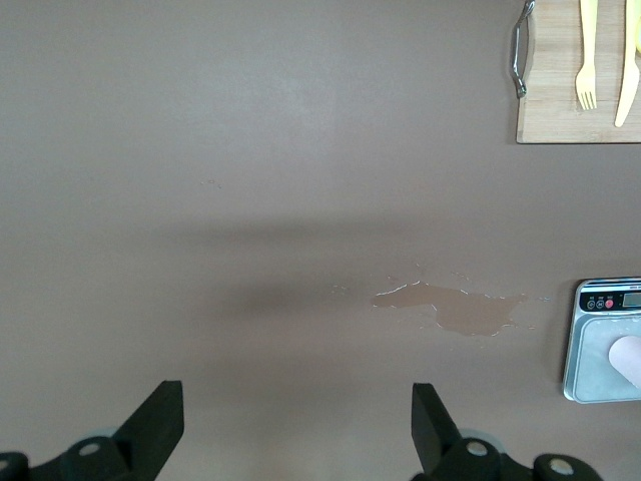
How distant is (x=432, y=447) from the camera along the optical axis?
0.398 feet

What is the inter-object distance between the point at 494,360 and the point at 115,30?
69.4cm

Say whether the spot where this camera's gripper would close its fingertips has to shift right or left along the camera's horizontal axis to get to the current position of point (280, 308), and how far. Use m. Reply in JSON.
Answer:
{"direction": "left", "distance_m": 0.051}

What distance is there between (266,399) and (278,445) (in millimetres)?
86

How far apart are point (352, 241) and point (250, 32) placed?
0.967ft

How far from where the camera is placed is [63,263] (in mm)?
518

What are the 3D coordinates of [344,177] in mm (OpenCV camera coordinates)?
(27, -90, 524)

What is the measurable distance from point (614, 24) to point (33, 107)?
740mm

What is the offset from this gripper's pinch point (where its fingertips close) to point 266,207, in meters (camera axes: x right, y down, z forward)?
(-0.066, -0.112, 0.360)

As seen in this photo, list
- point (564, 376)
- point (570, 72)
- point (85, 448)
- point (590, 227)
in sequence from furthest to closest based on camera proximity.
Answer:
point (564, 376)
point (590, 227)
point (570, 72)
point (85, 448)

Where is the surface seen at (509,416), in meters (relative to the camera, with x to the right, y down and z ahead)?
(0.306, 0.283, 0.635)

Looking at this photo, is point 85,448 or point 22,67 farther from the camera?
point 22,67

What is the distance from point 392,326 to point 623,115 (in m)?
0.43

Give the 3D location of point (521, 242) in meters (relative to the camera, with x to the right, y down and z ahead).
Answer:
(0.290, -0.004, 0.566)

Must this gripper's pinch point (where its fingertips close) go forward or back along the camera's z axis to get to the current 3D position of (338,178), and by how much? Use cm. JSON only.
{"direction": "forward", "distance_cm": 35.9}

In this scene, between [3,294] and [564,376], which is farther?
[564,376]

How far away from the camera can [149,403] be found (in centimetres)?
12.9

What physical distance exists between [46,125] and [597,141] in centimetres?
72.4

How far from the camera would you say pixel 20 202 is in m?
0.50

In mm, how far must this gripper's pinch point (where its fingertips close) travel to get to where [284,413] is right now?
480

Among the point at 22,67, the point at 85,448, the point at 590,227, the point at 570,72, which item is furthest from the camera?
the point at 590,227

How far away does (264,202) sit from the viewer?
522 millimetres

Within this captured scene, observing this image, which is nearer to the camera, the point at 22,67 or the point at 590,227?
the point at 22,67

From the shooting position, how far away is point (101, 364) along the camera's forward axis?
55.6 cm

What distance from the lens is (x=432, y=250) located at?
55.8 centimetres

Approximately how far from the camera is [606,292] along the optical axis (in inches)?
22.64

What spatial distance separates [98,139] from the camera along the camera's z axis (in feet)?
1.60
